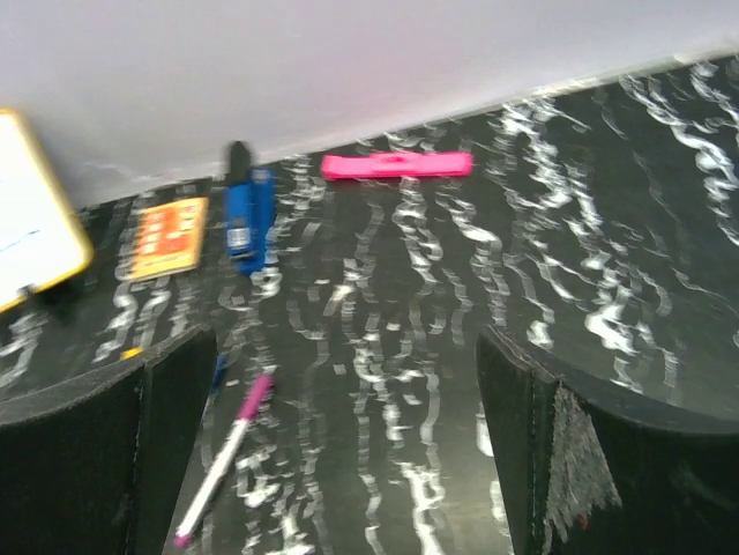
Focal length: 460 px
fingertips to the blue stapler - 37.2 cm.
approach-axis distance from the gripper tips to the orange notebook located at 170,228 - 30.7 cm.
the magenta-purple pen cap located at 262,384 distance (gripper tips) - 27.0 cm.
